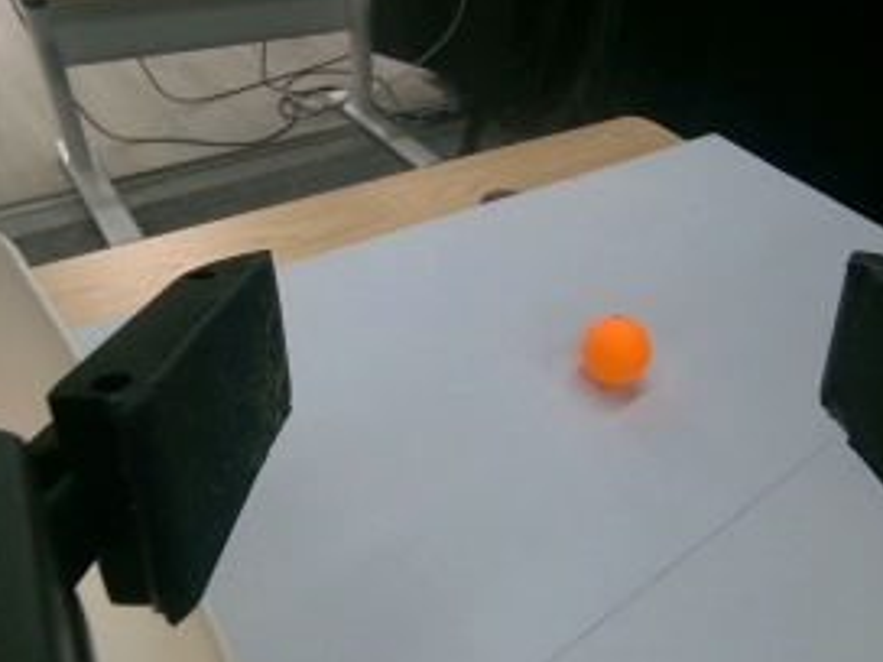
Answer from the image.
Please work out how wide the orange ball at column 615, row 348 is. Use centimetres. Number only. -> 3.6
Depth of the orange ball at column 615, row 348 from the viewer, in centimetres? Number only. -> 39.3
